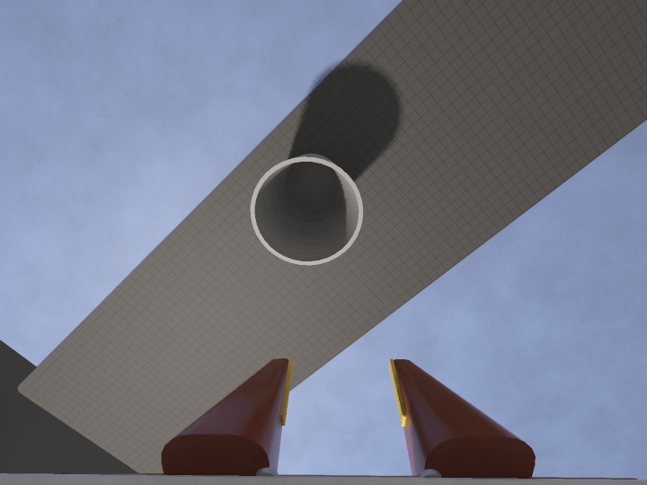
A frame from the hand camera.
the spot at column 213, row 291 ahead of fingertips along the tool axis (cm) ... 24
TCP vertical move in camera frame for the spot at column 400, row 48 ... up
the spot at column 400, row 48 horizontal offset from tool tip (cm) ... right: 5
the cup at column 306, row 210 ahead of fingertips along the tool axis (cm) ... 24
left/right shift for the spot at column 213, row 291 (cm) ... left: 12
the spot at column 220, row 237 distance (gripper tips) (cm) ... 27
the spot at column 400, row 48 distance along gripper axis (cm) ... 24
